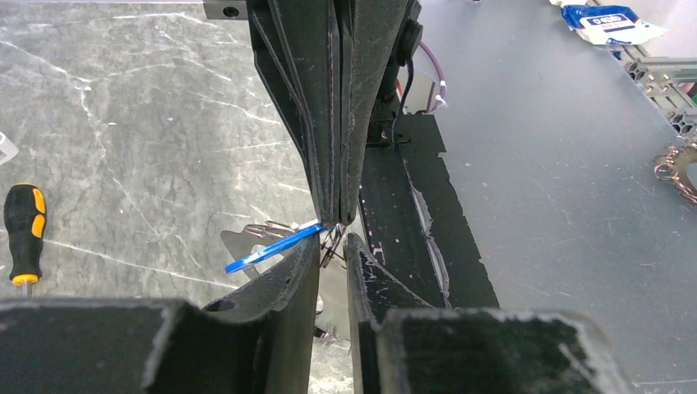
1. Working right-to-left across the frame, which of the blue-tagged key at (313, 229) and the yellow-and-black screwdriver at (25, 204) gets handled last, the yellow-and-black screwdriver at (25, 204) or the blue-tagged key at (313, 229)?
The yellow-and-black screwdriver
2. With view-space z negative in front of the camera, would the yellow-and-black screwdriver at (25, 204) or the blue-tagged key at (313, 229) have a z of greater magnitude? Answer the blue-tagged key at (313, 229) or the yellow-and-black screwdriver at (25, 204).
The yellow-and-black screwdriver
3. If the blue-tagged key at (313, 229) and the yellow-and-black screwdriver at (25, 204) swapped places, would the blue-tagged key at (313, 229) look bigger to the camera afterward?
No
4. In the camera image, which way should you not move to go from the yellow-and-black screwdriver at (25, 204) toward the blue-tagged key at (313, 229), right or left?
Left
